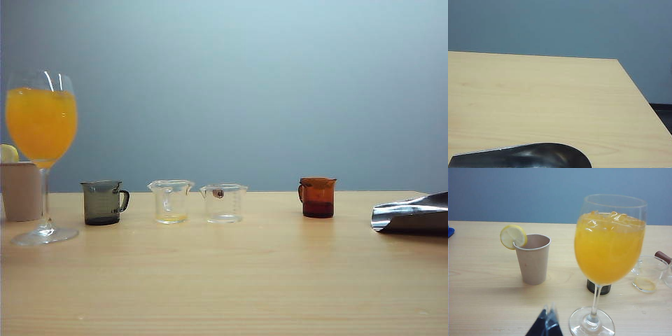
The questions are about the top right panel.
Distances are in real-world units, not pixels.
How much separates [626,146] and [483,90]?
0.27 metres

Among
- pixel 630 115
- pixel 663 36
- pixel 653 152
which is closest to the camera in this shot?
pixel 653 152

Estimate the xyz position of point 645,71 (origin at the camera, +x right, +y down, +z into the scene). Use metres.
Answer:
(0.594, -0.084, 2.017)

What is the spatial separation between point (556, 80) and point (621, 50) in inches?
56.06

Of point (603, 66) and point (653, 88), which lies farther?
point (653, 88)

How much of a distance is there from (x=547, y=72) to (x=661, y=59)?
1.56 m

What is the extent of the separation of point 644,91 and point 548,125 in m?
1.78

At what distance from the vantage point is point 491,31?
5.818 feet

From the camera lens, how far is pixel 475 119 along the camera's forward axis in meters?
0.43

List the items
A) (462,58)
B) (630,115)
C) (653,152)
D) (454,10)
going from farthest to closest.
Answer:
(454,10) > (462,58) > (630,115) > (653,152)

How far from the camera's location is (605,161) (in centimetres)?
36.3

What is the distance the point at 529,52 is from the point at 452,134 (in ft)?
4.90

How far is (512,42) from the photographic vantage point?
1813 millimetres

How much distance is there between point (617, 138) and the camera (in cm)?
41.4

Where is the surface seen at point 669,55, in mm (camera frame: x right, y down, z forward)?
(747, -191, 1987)

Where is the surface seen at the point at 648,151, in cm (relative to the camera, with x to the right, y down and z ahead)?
(12.3, 9.4, 39.4)

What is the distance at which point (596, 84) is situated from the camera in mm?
587

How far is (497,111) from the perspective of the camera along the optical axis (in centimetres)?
45.2

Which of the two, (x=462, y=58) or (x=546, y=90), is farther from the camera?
(x=462, y=58)

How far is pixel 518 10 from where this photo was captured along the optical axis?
173.8 centimetres

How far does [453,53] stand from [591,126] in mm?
425

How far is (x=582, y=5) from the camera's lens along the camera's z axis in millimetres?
1773
